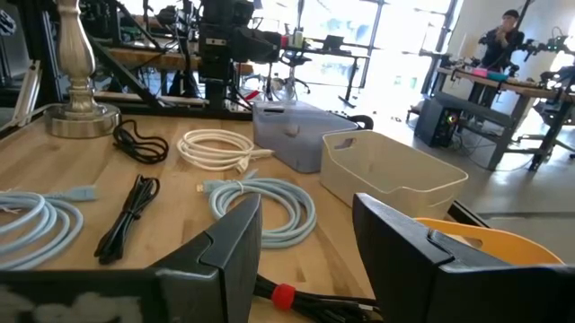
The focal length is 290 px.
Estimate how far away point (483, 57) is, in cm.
336.5
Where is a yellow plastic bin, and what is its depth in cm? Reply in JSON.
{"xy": [374, 166], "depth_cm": 55.1}
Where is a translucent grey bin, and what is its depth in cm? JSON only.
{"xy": [300, 131], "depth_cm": 57.4}
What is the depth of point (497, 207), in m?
2.270
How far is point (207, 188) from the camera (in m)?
0.413
